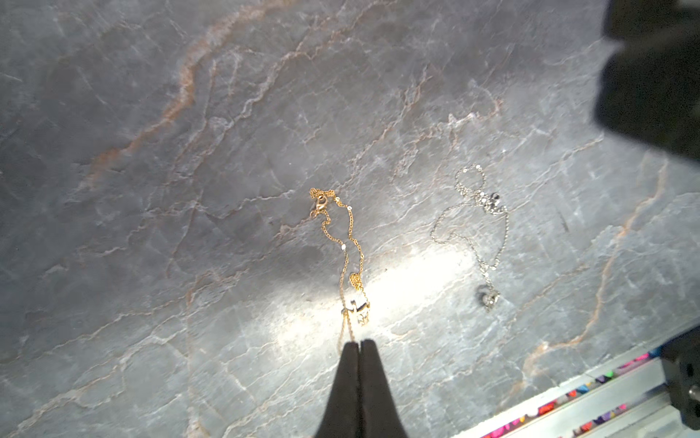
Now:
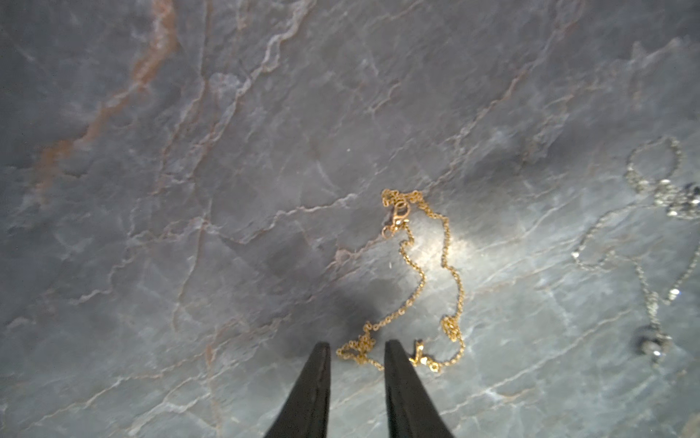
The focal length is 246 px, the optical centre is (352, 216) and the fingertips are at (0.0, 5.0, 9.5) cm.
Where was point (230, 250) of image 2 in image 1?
[211, 223]
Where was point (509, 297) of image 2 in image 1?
[392, 261]
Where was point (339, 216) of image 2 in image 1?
[283, 204]
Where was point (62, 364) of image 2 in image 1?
[80, 302]
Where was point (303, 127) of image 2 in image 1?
[263, 149]
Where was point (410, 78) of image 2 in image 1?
[326, 126]
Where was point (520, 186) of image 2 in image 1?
[393, 190]
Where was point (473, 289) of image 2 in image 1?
[369, 255]
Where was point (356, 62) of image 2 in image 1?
[295, 115]
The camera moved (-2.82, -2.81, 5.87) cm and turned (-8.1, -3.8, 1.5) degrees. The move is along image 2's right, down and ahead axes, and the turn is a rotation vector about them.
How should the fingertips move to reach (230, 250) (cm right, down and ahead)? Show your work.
Same point in image 1: (211, 223)
Lens distortion: small
With the camera's turn undone = (211, 223) rotated by (8.1, 3.8, -1.5) degrees = (231, 192)
Disparity in y = 192 - 250 = -58 px
Pixels from centre = 192 - 216 = -24 px
Depth = (focal length * move down - pixels from centre * move ahead) / disparity = (246 * (-2.81) - (-24) * 5.87) / (-58) = (-691.26 - (-140.88)) / (-58) = -550.38 / (-58) = 9.5 cm
Right of the camera = (x - centre x) * depth / focal length = (230 - 352) * 9.5 / 246 = -4.7 cm
Down from the camera = (y - centre y) * depth / focal length = (250 - 216) * 9.5 / 246 = 1.3 cm
From the fingertips = (right, down, depth) - fingertips = (-4.7, 1.3, 9.5) - (0.0, 5.0, 9.5) = (-4.7, -3.7, 0.0) cm
Between the fingers? no
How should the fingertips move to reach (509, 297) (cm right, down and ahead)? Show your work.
Same point in image 1: (392, 261)
Lens distortion: small
With the camera's turn undone = (392, 261) rotated by (8.1, 3.8, -1.5) degrees = (409, 225)
Disparity in x = 409 - 509 = -100 px
Pixels from centre = 409 - 352 = 57 px
Depth = (focal length * move right - pixels from centre * move ahead) / disparity = (246 * (-2.82) - 57 * 5.87) / (-100) = (-693.72 - 334.59) / (-100) = -1028.31 / (-100) = 10.3 cm
Right of the camera ~ 6.5 cm
Down from the camera ~ 3.2 cm
From the fingertips = (right, down, depth) - fingertips = (6.5, 3.2, 10.3) - (0.0, 5.0, 9.5) = (6.5, -1.8, 0.8) cm
Between the fingers? no
